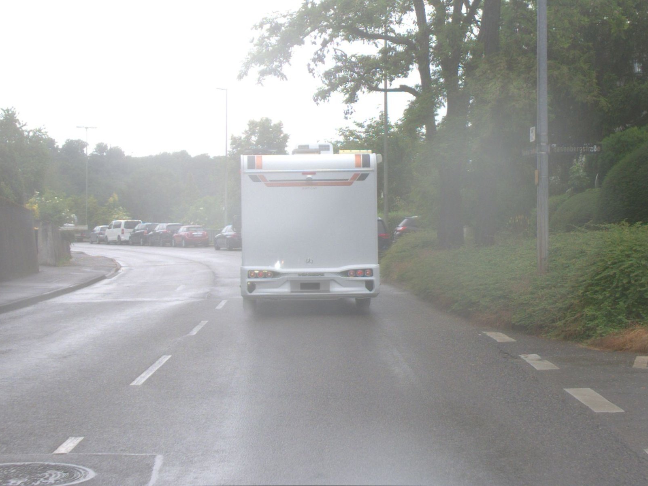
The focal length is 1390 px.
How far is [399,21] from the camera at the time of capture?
107 ft

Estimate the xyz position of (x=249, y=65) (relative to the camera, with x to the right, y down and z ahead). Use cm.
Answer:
(-167, -393, 3096)

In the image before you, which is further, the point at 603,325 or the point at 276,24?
the point at 276,24

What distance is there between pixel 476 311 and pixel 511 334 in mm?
2734

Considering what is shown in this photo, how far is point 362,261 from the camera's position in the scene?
71.7ft

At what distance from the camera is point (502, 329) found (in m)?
19.4

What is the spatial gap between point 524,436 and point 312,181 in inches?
482

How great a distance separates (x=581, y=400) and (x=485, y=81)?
16.0m

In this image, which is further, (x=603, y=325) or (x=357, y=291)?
(x=357, y=291)

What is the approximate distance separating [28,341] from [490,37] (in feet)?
57.9

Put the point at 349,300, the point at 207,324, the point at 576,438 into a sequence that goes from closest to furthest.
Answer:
1. the point at 576,438
2. the point at 207,324
3. the point at 349,300

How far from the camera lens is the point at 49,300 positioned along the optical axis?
2824cm

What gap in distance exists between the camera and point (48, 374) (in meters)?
14.1

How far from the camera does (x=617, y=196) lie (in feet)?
111

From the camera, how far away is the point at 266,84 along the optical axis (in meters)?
32.3

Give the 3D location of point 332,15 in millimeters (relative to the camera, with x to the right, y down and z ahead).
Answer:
(188, -5065, 31107)

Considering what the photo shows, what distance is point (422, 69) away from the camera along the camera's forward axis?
103 ft

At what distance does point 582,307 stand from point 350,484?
10144 mm

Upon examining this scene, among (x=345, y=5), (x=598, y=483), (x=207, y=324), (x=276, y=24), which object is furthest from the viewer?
(x=345, y=5)

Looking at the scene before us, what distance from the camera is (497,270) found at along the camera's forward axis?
2182 centimetres

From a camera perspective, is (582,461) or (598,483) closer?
(598,483)

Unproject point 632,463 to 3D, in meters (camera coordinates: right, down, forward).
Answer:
(2.01, 1.43, 9.09)

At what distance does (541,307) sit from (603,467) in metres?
9.77
